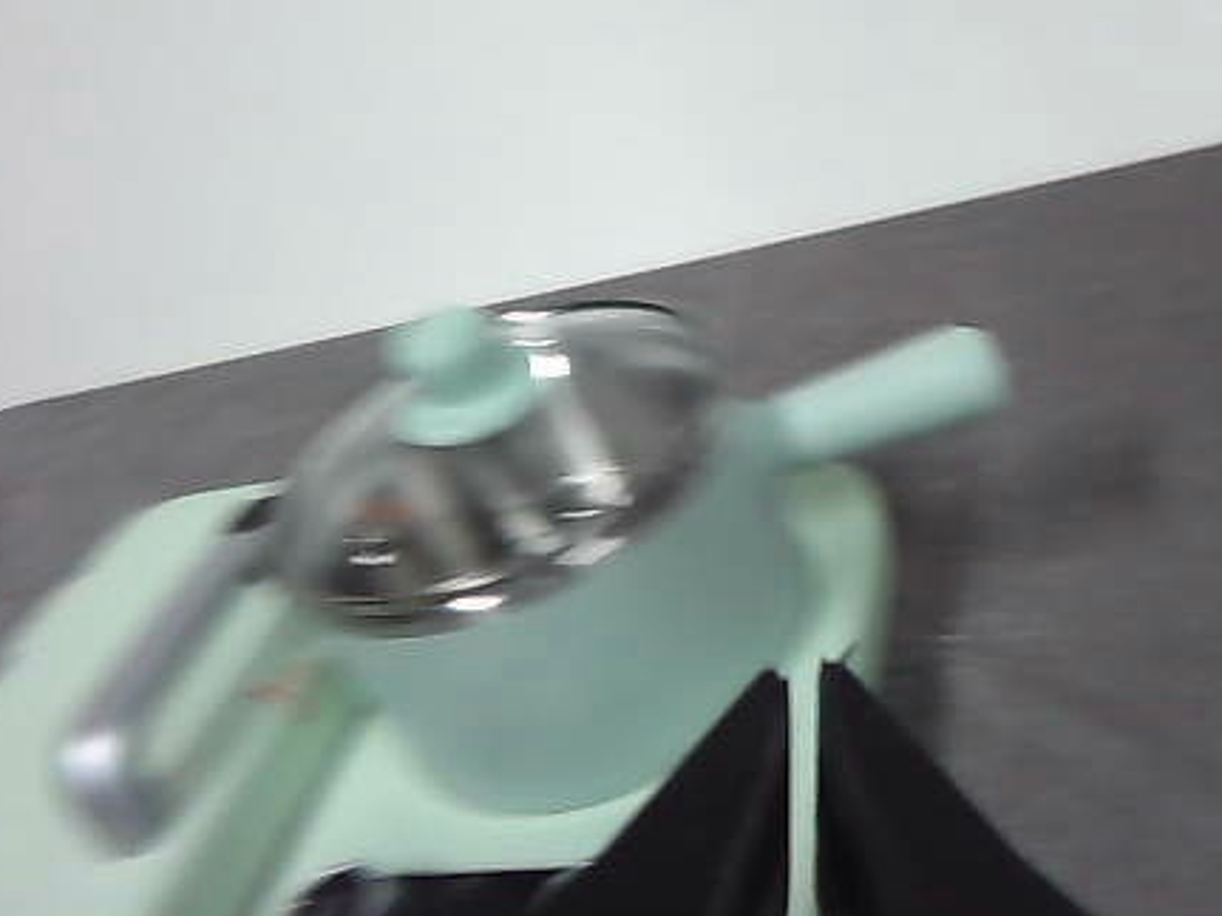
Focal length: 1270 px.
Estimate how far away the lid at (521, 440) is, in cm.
39.9
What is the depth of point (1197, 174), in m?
0.718
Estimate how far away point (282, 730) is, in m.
0.429
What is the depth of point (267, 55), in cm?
79.7
